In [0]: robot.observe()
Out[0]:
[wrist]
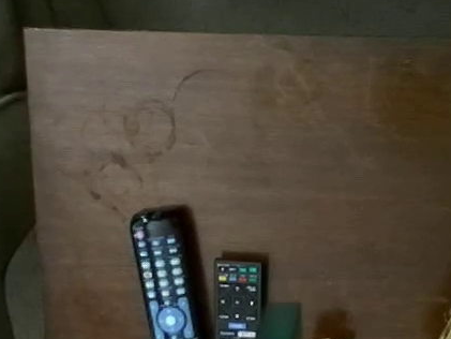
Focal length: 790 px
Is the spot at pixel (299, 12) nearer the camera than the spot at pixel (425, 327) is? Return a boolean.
False
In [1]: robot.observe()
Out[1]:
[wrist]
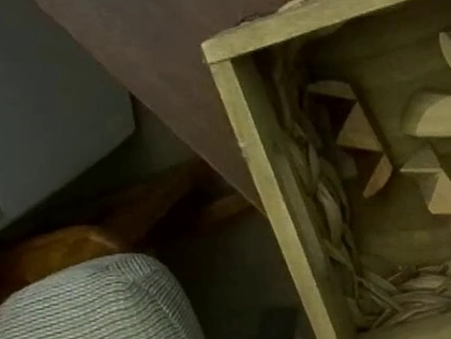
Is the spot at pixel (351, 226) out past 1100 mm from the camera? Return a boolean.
False
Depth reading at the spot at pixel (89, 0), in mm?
509 mm.
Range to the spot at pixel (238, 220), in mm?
1188 mm.
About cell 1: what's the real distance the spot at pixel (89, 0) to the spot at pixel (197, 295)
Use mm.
796 mm.
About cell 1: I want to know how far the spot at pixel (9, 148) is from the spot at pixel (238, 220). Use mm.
443 mm.
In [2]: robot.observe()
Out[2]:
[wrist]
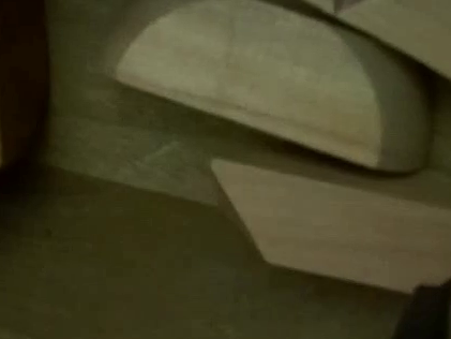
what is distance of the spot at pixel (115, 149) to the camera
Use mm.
191 mm.
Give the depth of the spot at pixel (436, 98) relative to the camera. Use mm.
171 mm.
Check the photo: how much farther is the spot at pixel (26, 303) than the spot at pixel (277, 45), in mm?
49 mm.
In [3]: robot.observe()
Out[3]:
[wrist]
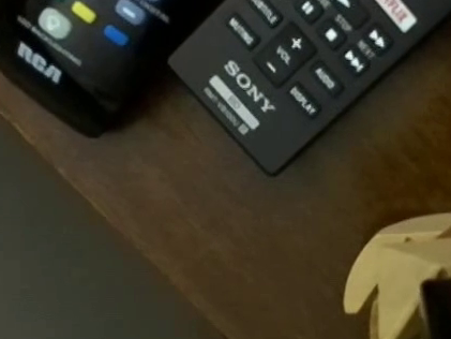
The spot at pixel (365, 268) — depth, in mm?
210 mm.
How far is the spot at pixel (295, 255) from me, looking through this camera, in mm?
248 mm.
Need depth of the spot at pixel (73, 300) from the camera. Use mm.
527 mm.
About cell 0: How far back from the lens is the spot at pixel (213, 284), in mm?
763 mm.
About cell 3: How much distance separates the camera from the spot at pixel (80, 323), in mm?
534 mm.
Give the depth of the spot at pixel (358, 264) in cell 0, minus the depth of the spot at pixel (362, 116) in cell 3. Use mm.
498 mm.
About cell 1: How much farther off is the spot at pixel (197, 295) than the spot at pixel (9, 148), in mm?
427 mm.
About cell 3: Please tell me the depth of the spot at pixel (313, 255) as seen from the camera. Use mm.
247 mm.
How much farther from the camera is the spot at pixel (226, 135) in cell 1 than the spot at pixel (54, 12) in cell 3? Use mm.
298 mm.
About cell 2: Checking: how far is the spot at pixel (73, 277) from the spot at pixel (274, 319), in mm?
50 mm.
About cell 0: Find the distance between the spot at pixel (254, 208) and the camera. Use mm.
744 mm.
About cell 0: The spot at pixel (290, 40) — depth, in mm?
711 mm.
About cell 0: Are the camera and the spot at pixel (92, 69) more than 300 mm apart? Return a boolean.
True
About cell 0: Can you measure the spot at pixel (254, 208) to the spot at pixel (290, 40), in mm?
158 mm.
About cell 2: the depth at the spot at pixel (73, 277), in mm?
201 mm.
